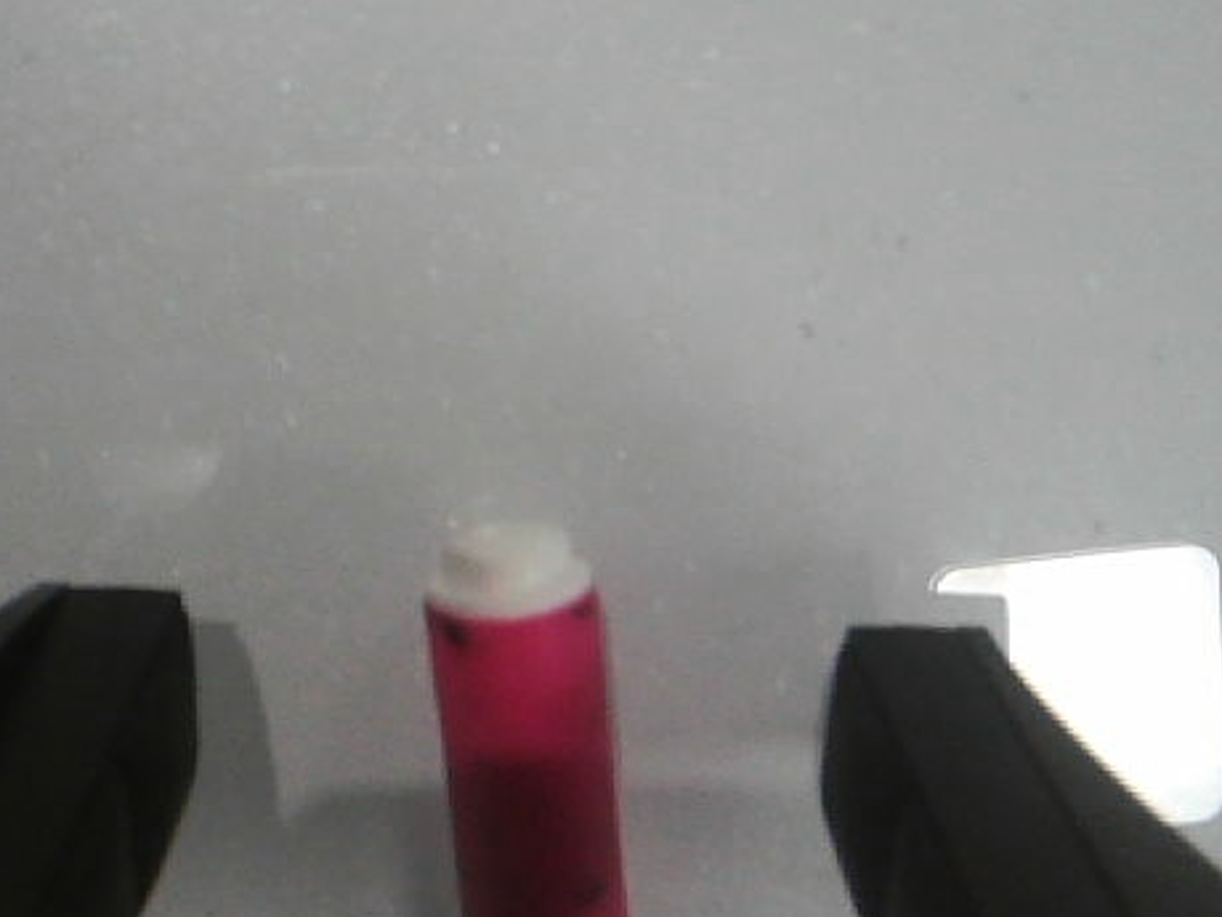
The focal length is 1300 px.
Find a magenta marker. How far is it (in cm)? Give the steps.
Pixel: (511, 599)
Edge pixels: (456, 824), (617, 808)
Size in pixels = √((617 - 456)² + (824 - 808)²) = 162 px
Real size ≈ 1.5 cm
Depth = focal length × real size / size in pixels = 1300 × 1.5 / 162 = 12.0 cm
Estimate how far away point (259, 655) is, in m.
0.13
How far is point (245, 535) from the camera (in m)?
0.13
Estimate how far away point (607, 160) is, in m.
0.12
